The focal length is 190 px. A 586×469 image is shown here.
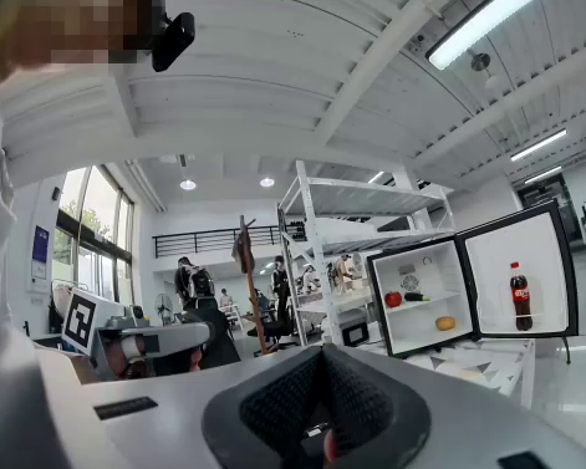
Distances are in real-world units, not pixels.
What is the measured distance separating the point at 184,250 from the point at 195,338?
699.3 cm

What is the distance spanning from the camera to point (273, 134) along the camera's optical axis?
1.96 m

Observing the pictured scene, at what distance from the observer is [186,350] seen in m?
0.18

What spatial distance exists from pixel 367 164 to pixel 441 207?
152.55 inches

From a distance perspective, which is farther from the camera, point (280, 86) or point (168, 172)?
point (168, 172)

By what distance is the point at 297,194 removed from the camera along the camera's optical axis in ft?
4.56

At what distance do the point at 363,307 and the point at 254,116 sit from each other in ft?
6.75

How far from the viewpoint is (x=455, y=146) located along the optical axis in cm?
214.0

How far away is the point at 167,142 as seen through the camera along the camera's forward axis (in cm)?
160.2

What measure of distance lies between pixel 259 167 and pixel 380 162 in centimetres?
347.5

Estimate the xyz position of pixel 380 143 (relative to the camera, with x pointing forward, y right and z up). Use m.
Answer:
(2.442, 1.221, 1.354)

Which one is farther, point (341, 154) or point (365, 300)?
point (341, 154)

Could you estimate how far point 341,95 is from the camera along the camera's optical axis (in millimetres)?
1590

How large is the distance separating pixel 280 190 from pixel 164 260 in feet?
14.90

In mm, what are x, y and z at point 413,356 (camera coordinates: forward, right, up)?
(589, 491, -508)

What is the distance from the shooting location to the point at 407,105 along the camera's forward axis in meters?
1.75

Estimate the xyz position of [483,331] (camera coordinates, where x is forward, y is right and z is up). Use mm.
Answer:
(444, 721, -365)

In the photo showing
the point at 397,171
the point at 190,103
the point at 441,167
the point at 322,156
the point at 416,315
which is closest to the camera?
the point at 416,315

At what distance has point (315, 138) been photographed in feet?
6.98

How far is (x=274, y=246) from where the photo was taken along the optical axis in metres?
6.50

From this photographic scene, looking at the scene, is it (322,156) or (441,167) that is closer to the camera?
(322,156)

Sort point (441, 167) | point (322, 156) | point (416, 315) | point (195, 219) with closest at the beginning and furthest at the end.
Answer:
point (416, 315) < point (322, 156) < point (441, 167) < point (195, 219)

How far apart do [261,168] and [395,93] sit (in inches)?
157.15
